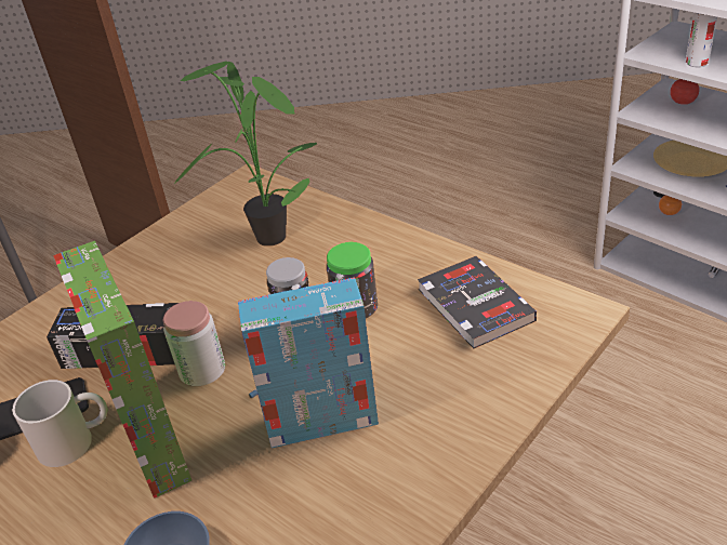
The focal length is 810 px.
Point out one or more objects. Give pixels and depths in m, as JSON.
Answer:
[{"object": "book", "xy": [476, 302], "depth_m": 1.301}, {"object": "mug", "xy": [60, 429], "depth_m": 1.108}, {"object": "box", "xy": [123, 367], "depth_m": 0.946}]

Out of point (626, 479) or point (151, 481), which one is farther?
point (626, 479)

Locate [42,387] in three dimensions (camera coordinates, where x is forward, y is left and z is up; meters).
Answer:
(1.149, 0.458, -0.164)

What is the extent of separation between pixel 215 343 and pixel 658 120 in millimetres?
1393

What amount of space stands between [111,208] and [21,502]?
5.353 ft

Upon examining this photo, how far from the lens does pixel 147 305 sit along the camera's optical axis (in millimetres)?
1294

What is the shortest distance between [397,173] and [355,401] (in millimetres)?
1923

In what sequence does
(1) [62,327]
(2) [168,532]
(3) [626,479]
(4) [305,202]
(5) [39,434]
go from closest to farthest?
(2) [168,532] < (5) [39,434] < (1) [62,327] < (4) [305,202] < (3) [626,479]

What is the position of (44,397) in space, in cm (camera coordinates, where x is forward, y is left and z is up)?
(116.0, 45.9, -18.0)

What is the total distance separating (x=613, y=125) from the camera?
2123 mm

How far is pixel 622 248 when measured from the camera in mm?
2464

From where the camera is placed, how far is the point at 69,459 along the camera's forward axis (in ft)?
3.746

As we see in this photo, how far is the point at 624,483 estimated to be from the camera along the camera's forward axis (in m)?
1.831

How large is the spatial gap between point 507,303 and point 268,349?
0.446 metres

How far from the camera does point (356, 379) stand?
1085 millimetres

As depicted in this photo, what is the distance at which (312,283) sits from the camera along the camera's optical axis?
1.413 m

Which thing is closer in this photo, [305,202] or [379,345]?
[379,345]

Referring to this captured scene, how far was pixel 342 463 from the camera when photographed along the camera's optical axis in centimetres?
110.2
